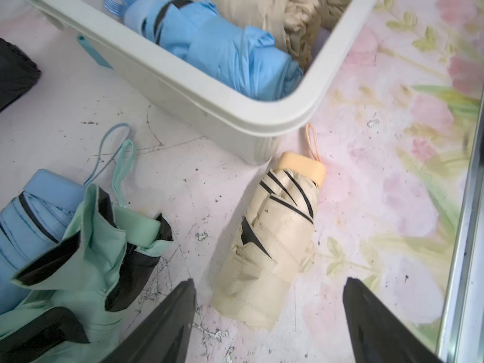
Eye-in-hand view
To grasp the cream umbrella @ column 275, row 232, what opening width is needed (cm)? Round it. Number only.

7

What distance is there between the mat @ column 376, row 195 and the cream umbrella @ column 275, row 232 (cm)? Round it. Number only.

14

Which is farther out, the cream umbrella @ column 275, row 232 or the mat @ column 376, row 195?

mat

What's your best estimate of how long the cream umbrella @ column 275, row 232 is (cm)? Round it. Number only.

19

